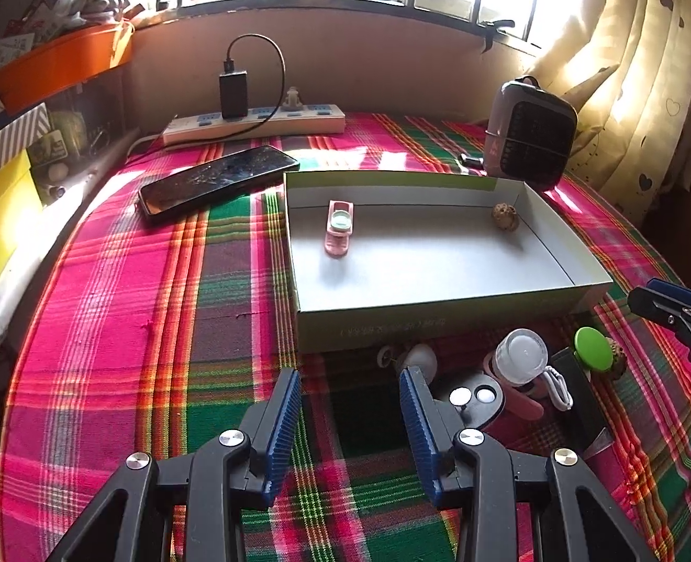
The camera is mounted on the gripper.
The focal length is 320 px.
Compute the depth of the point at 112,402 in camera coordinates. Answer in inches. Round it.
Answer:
5 in
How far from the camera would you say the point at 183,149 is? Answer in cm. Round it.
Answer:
37 cm
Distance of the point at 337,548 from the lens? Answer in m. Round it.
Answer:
0.10 m
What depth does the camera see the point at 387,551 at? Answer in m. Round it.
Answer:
0.10 m
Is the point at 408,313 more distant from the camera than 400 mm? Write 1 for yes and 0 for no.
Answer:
0
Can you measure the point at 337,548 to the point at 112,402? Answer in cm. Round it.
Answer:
14 cm
